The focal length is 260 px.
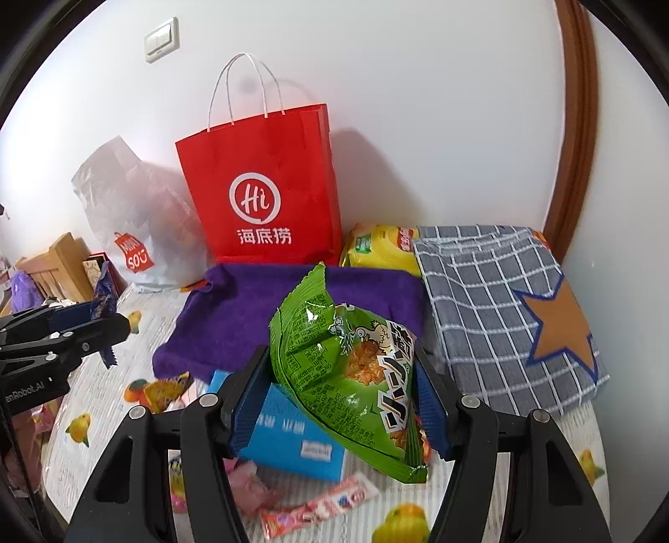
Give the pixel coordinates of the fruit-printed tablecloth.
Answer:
(80, 422)

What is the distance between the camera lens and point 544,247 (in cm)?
34.2

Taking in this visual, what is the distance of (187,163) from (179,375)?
12.13 inches

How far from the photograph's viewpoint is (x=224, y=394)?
75 millimetres

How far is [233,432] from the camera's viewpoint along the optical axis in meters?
0.062

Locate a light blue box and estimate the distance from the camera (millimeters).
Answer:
(289, 439), 191 millimeters

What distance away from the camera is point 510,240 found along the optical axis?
0.369 m

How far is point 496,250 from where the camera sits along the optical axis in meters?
0.374

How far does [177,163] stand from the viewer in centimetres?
42.0

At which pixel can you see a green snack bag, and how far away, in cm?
(351, 368), 9.1 cm

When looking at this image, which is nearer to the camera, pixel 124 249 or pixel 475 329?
pixel 475 329

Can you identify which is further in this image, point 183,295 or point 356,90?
point 183,295

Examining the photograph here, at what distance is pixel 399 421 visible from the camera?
8.6 centimetres

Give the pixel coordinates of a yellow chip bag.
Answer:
(376,249)

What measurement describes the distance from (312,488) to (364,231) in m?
0.394

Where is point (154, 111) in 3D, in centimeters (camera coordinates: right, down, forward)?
(-38.6, -35.9, 33.7)

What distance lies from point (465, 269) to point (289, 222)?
282 millimetres

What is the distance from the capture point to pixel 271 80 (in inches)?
12.66

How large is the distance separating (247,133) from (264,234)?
16.3 centimetres

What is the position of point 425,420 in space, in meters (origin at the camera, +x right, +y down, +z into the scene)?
(0.032, 0.052, 0.084)

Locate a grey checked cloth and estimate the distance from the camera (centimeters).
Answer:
(494, 301), 33.1 centimeters

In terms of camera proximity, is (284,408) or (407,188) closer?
(284,408)
